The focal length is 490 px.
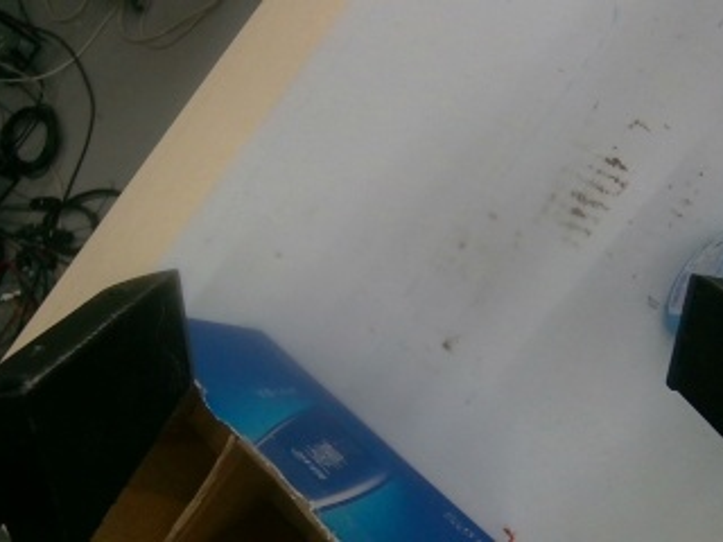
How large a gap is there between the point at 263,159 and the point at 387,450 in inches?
10.08

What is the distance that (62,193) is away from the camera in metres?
1.31

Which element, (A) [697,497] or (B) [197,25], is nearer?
(A) [697,497]

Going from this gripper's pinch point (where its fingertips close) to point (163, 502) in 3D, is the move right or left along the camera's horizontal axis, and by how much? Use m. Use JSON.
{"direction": "left", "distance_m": 0.136}

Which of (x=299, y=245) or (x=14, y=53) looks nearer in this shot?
(x=299, y=245)

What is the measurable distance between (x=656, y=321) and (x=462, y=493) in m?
0.18

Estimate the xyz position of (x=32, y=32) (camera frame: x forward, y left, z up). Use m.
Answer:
(1.417, 0.938, 0.682)

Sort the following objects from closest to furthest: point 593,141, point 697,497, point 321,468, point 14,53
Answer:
point 321,468 < point 697,497 < point 593,141 < point 14,53

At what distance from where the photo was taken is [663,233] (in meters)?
0.33

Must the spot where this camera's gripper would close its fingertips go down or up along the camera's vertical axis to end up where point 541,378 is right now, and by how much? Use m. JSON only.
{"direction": "down", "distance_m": 0.068}

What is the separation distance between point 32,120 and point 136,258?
4.017 ft

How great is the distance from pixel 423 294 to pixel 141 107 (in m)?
1.20

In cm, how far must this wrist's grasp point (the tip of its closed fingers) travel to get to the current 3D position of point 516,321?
25.5

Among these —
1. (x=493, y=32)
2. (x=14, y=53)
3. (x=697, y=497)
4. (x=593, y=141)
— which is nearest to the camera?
(x=697, y=497)

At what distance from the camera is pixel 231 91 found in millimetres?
455

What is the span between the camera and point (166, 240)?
44.4cm

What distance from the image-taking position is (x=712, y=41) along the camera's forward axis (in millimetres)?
340

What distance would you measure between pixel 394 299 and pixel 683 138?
0.773 ft

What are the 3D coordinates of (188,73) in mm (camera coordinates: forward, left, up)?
(1269, 444, 509)

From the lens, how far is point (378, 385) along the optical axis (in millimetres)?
364

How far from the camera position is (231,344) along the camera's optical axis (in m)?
0.32

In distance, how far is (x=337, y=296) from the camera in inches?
15.10

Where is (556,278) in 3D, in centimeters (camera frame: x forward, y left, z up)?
(34.3, -13.9, -0.6)

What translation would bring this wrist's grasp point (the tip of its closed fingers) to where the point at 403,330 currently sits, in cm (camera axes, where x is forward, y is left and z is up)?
(25.4, -1.7, -3.8)

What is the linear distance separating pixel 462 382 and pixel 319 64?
0.29 metres

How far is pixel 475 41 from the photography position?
388mm

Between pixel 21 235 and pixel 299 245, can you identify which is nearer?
pixel 299 245
